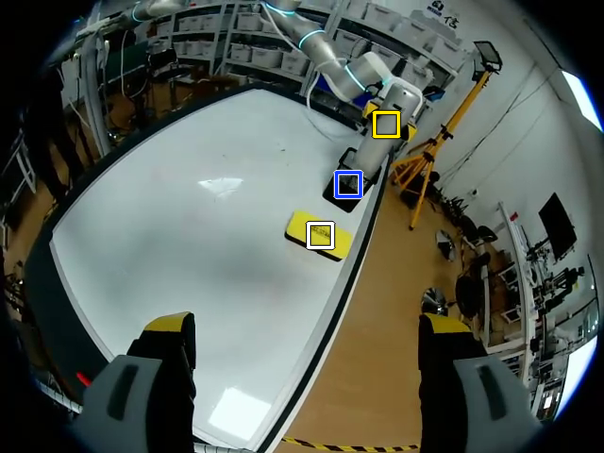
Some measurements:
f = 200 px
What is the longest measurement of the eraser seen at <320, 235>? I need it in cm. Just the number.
11.1
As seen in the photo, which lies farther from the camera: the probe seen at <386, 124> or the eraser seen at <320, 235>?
eraser
